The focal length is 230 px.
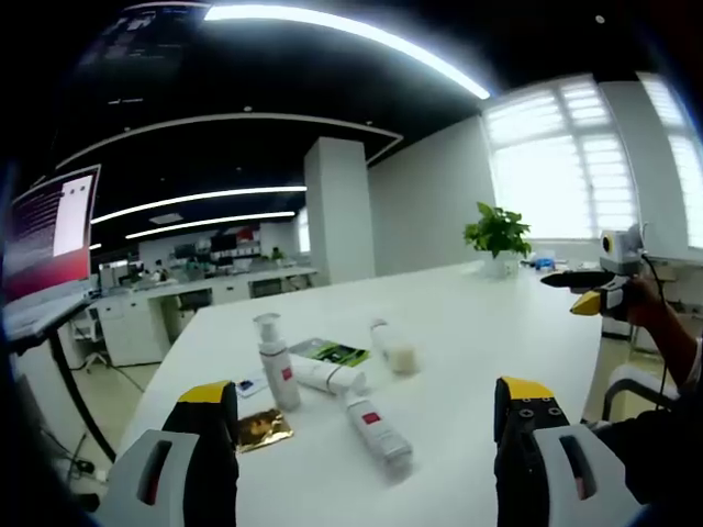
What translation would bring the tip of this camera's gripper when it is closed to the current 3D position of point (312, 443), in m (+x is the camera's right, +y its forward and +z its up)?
(-0.049, 0.068, -0.120)

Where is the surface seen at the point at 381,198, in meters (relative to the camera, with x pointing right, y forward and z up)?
(0.349, 4.007, 1.429)

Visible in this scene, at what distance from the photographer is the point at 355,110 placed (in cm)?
236.1

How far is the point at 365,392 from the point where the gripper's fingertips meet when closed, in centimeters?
19.0

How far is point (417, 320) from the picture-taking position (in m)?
0.557

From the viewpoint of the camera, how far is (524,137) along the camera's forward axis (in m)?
1.673

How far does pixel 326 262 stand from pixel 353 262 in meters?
0.354

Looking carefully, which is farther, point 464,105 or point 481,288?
point 464,105

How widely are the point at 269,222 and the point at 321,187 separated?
2.988m

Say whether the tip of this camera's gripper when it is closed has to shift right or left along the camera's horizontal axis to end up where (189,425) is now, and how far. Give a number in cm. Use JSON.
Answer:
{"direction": "left", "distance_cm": 6.3}

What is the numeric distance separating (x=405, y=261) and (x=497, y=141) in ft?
7.468

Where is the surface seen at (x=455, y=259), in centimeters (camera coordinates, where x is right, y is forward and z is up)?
(118.5, 279.6, 22.9)

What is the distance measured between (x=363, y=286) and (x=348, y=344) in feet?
2.314

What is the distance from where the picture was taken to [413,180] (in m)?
3.230

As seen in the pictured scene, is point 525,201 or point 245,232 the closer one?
point 525,201

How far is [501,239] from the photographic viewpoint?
955 millimetres

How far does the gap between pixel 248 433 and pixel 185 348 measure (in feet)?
1.280

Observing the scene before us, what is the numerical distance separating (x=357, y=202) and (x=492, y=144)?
1941mm

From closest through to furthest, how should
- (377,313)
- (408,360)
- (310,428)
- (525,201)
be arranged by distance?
(310,428)
(408,360)
(377,313)
(525,201)

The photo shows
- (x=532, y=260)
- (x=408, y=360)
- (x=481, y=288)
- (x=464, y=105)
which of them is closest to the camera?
(x=408, y=360)

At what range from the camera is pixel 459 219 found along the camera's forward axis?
263.6cm

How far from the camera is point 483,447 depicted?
0.153 metres

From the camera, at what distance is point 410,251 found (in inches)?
138.63

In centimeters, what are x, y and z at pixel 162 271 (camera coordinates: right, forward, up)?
(-396.9, 333.4, 11.8)

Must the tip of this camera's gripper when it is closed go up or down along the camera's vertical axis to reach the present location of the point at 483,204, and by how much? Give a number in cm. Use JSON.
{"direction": "up", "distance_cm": 44.2}

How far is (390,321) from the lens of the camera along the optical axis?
0.576 m

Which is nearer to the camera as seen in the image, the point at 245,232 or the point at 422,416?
the point at 422,416
